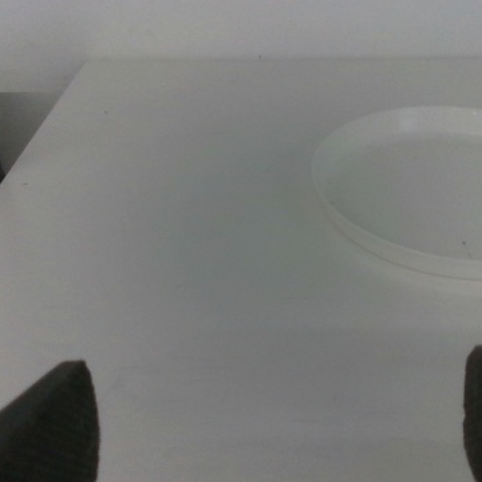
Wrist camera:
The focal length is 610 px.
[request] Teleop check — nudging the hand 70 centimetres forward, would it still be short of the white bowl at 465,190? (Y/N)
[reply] N
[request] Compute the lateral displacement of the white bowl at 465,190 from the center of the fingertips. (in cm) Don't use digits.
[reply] right thirteen centimetres
